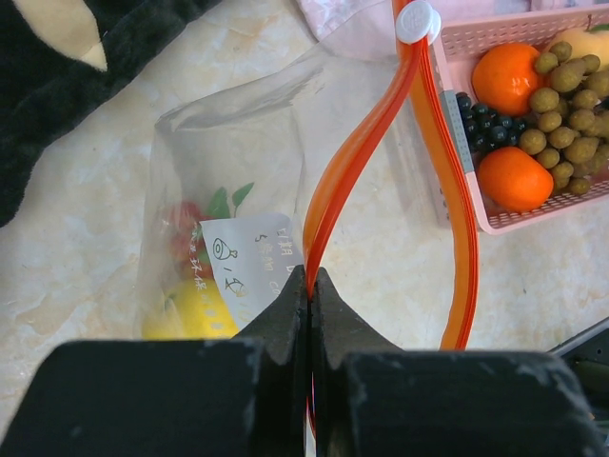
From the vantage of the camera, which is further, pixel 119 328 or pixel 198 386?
pixel 119 328

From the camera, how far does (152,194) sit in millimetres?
335

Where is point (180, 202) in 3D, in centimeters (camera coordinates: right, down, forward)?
(-11.9, -2.5, 34.1)

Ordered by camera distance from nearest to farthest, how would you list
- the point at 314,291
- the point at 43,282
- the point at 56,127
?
1. the point at 314,291
2. the point at 56,127
3. the point at 43,282

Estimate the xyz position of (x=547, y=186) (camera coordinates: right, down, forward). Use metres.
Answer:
(0.254, -0.046, 0.392)

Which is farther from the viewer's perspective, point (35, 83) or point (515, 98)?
point (515, 98)

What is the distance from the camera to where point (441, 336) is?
422mm

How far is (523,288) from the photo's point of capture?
0.468m

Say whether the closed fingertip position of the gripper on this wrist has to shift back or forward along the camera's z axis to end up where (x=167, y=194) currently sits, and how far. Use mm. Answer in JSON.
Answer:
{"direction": "forward", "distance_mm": 189}

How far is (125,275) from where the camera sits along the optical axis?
324mm

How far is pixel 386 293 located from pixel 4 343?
1.138ft

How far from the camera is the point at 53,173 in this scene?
1.020ft

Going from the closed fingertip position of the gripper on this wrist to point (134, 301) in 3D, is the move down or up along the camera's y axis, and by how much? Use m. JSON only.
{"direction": "down", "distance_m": 0.044}

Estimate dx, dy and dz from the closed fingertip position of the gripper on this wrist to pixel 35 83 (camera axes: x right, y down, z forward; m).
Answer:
(-0.179, -0.114, 0.090)

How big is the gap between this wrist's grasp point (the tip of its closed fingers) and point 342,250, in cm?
24.4

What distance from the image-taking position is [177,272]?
0.323m

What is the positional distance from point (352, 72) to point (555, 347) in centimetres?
43.1

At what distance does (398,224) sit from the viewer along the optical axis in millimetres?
414

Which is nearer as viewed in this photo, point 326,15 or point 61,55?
point 61,55

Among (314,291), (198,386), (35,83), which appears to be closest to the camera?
(198,386)

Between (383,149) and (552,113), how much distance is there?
183 mm

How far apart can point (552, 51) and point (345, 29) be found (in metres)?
0.234

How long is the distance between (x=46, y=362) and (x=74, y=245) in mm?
330

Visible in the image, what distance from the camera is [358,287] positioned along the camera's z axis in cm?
39.4

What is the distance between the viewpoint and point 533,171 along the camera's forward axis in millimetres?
392

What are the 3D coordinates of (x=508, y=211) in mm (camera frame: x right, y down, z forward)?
(224, -19, 415)

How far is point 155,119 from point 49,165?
0.312 ft
